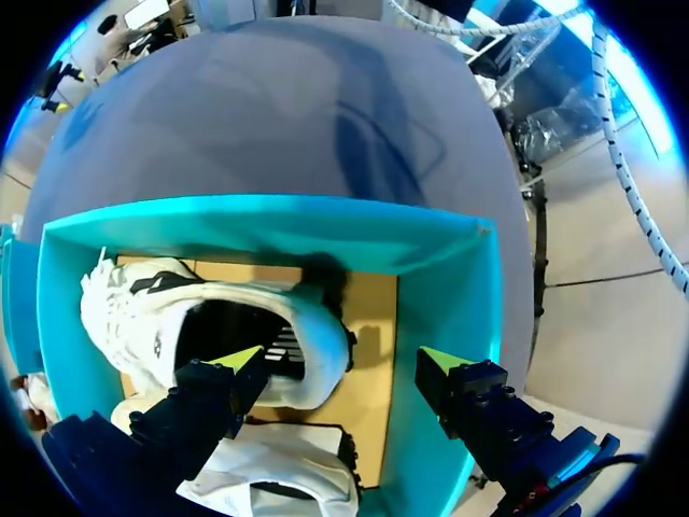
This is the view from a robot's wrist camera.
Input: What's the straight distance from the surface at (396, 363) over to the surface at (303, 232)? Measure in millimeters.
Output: About 169 millimeters apart.
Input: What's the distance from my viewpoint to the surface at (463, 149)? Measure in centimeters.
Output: Estimated at 27.4 centimeters.
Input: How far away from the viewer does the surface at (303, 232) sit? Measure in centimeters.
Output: Depth: 11.2 centimeters.
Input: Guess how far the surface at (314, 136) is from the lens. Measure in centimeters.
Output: The camera is 24.7 centimeters from the surface at (314, 136).
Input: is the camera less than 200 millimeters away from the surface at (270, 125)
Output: Nope
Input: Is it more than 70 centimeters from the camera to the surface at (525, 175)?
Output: Yep
